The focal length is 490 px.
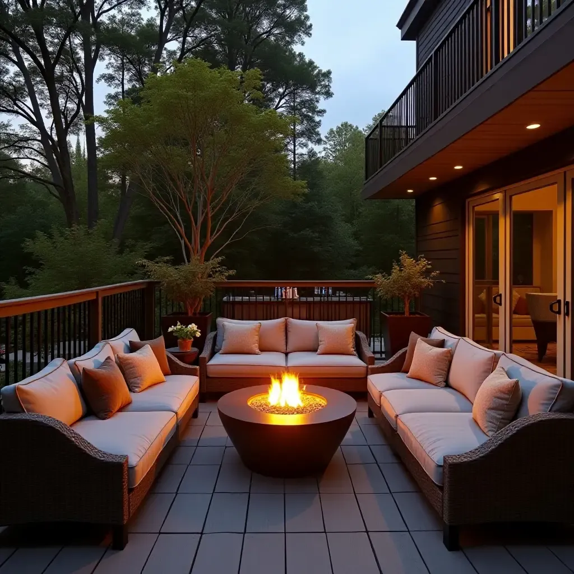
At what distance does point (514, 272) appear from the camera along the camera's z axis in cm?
523

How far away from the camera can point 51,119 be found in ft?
54.2

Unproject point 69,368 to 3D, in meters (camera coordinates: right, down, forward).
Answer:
(-1.36, 0.51, 3.06)

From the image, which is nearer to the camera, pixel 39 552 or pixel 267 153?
pixel 39 552

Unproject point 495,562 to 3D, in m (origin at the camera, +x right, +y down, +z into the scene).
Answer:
(0.95, 1.26, 2.24)

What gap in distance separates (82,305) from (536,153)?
4374 mm

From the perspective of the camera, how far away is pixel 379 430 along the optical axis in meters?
4.14

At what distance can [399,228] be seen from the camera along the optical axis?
19516 mm

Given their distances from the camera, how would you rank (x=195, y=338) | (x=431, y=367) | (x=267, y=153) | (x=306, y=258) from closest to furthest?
(x=431, y=367), (x=195, y=338), (x=267, y=153), (x=306, y=258)

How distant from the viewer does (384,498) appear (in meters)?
2.90

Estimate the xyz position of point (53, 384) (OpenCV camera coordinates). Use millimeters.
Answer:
(-1309, 545, 2754)

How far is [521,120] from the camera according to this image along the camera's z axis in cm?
386

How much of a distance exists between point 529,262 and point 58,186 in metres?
14.5

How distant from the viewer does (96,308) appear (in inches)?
183

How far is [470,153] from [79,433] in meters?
4.40

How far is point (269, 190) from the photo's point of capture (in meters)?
13.1

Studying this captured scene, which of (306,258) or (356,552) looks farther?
(306,258)

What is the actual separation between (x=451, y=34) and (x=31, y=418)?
5.37 metres

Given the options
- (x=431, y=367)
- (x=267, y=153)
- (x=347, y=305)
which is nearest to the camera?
(x=431, y=367)

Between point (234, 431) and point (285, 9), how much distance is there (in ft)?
57.0

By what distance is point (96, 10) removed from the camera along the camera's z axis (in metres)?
15.2

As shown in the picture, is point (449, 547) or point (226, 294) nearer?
point (449, 547)

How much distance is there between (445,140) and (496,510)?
3.45 m
